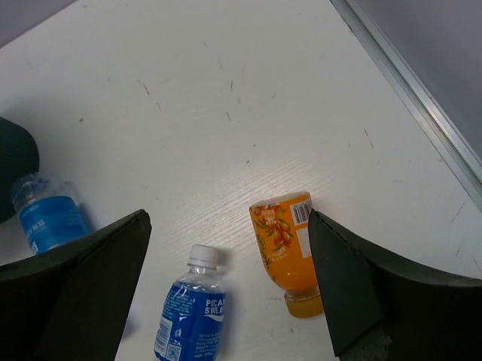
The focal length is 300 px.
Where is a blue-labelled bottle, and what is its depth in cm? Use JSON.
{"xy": [192, 317], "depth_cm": 28.0}
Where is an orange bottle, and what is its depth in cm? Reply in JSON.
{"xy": [285, 244], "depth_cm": 26.6}
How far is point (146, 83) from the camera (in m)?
0.42
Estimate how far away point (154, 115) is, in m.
0.41
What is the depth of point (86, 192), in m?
0.41
